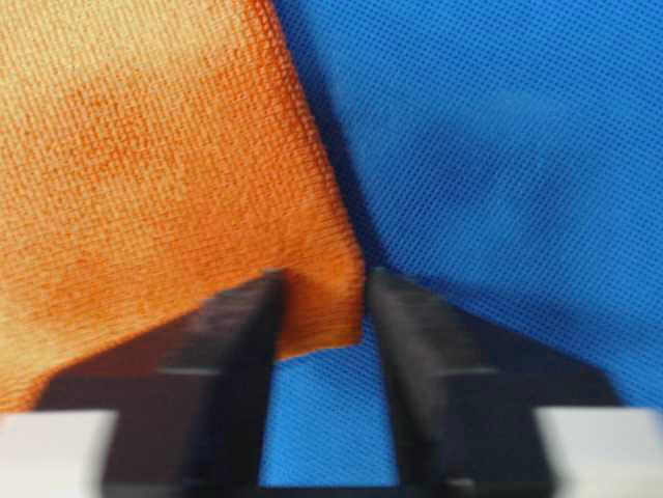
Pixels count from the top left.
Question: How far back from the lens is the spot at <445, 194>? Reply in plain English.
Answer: Maybe 6.7 in.

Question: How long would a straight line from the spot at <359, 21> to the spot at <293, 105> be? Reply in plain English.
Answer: Looks like 1.0 in.

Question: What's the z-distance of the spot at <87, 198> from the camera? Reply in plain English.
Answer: The depth is 6.7 in.

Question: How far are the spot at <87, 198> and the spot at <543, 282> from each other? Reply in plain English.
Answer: It comes to 4.6 in.

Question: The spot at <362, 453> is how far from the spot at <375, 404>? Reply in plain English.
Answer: The distance is about 0.5 in.

